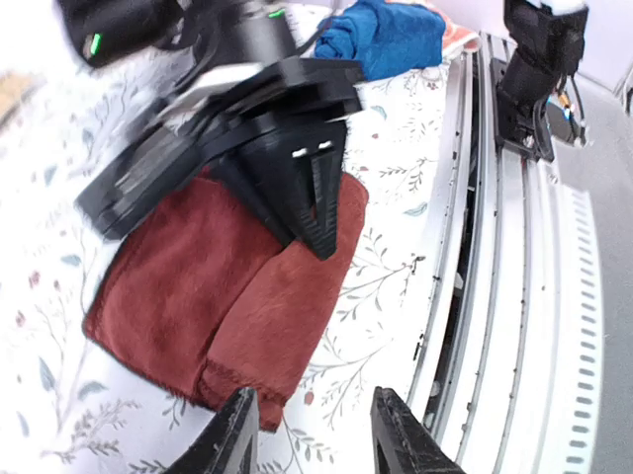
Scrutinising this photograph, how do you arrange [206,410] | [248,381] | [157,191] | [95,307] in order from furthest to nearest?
[95,307] > [206,410] > [248,381] > [157,191]

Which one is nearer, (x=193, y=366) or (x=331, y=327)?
(x=193, y=366)

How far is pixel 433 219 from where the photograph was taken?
0.25m

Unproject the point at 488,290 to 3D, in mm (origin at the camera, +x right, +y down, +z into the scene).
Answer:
(125, 42, 217)

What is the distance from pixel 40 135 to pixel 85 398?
32.4cm

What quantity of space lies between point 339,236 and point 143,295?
0.431ft

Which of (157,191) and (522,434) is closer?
(157,191)

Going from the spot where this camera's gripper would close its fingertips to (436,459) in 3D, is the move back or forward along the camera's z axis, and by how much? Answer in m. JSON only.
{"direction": "back", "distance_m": 0.037}

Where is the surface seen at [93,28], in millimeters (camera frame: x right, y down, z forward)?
(-121, -112, 134)

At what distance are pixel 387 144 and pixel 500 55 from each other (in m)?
0.32

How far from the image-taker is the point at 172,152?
0.12 m

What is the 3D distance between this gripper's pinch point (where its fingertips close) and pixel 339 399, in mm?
99

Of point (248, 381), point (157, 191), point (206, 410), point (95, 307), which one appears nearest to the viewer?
point (157, 191)

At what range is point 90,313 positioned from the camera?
0.652 feet

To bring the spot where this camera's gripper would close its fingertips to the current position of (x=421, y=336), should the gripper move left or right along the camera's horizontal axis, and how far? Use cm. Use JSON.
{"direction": "right", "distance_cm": 7.1}

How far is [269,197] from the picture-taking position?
171mm

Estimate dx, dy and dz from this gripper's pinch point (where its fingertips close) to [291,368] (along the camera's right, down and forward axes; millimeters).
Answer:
(-11, 16, 65)

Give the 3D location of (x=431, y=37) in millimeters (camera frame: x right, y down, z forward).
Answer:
(140, -232, 338)

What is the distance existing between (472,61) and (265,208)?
39.6 cm

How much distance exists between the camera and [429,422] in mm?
183

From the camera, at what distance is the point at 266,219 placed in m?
0.18

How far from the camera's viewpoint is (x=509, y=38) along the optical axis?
0.45 meters

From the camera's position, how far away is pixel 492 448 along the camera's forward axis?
15.9 centimetres

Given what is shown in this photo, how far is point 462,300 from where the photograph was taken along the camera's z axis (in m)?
0.23

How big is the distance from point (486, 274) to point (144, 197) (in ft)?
0.73

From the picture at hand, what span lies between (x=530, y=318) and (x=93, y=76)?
570mm

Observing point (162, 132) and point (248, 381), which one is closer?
point (162, 132)
